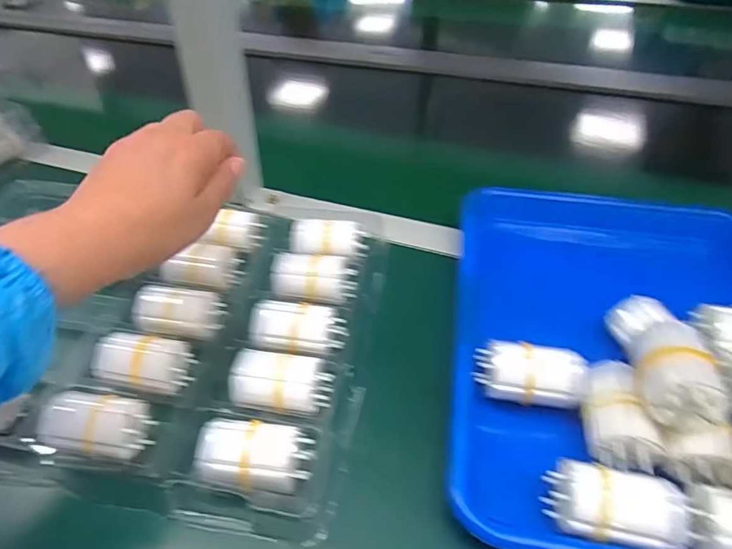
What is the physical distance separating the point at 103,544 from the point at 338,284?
27.1cm

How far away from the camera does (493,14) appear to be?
1.28 metres

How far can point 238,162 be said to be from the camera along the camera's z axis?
348mm

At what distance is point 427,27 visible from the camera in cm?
130.1

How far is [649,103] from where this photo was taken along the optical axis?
5.303 feet

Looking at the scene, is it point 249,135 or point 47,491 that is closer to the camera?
point 47,491

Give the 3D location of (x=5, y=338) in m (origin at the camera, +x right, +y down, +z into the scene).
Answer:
(-0.168, 0.030, 0.220)

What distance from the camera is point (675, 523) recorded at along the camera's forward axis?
274 mm

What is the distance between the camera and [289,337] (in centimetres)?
36.6

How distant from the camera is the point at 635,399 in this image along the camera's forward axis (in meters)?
0.32

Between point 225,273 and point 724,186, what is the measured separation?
1576 mm

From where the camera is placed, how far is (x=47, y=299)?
241mm

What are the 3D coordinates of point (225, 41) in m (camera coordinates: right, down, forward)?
(-0.126, -0.207, 0.437)

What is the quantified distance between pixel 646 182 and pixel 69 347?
181.1 centimetres

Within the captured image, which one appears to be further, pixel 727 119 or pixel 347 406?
pixel 727 119

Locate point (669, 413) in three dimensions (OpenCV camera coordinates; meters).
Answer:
(0.167, 0.078, 0.295)

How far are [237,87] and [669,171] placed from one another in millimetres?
1588

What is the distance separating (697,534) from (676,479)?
0.116 feet

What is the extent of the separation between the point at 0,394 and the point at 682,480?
1.216ft

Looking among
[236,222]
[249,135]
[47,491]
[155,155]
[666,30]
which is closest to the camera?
[155,155]

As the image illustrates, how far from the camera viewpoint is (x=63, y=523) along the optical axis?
0.35 meters

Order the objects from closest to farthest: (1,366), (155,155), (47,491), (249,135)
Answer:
1. (1,366)
2. (155,155)
3. (47,491)
4. (249,135)
